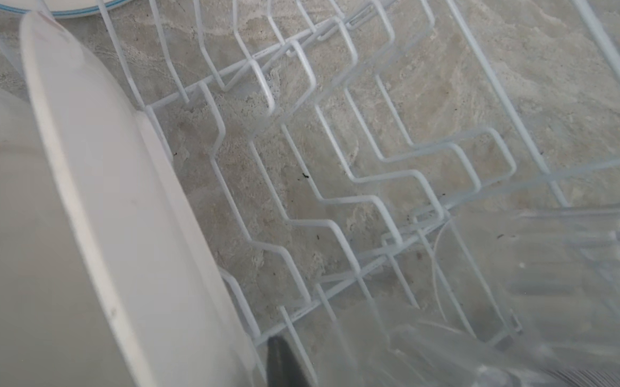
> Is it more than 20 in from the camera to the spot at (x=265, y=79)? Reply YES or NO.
NO
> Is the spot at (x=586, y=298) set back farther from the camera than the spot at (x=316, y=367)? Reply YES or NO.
NO
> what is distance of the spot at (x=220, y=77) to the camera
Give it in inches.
9.4 in
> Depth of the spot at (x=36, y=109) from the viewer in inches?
2.1 in
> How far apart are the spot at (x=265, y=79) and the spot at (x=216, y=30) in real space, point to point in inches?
1.9 in
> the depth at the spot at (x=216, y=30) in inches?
9.6 in
